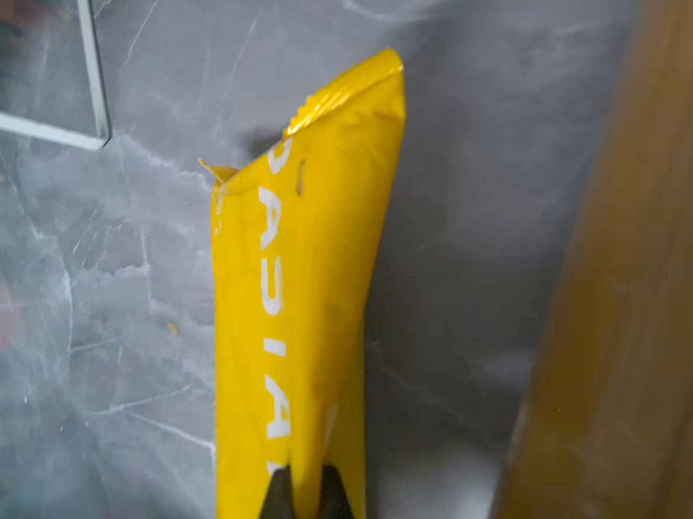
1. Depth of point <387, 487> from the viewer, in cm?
~12.2 cm
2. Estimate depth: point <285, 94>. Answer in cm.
~15.1 cm
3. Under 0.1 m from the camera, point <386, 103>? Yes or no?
yes
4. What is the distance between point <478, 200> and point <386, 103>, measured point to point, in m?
~0.041 m
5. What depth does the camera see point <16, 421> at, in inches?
~11.5 in
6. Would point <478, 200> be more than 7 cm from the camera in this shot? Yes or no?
yes
